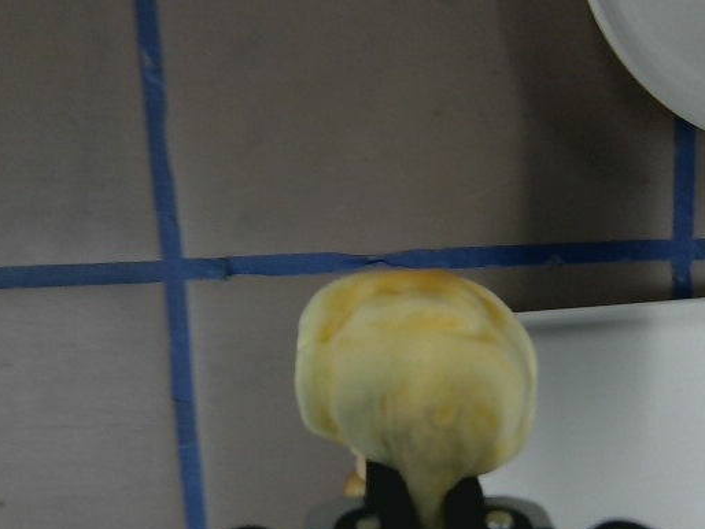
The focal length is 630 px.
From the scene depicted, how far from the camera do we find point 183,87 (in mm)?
277

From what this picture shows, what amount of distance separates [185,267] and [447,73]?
0.147 metres

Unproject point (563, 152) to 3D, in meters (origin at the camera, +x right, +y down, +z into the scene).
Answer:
(0.096, -0.051, 0.284)

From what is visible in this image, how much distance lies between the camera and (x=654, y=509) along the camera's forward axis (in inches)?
12.28

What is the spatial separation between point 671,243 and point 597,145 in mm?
59

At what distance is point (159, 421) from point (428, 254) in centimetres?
14.9

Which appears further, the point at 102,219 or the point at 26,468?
the point at 26,468

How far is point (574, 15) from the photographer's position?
0.896 feet

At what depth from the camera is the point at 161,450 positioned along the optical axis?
308 mm

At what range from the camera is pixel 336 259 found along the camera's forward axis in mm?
292

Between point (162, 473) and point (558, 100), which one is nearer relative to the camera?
point (558, 100)

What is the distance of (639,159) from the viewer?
285 mm

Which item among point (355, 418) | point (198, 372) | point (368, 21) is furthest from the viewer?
point (198, 372)

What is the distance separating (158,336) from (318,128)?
121mm

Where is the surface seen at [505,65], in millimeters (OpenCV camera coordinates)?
(68, -89, 277)

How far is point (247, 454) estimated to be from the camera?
0.308m

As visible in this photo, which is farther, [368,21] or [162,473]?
[162,473]

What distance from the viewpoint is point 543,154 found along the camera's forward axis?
0.932 ft

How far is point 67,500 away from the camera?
0.312 metres

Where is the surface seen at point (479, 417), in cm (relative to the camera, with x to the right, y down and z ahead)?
(3.0, 3.6, 14.9)

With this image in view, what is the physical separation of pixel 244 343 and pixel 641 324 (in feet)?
0.611

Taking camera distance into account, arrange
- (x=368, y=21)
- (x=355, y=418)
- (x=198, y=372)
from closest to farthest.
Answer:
(x=355, y=418) < (x=368, y=21) < (x=198, y=372)

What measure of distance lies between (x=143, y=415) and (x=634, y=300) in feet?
0.779
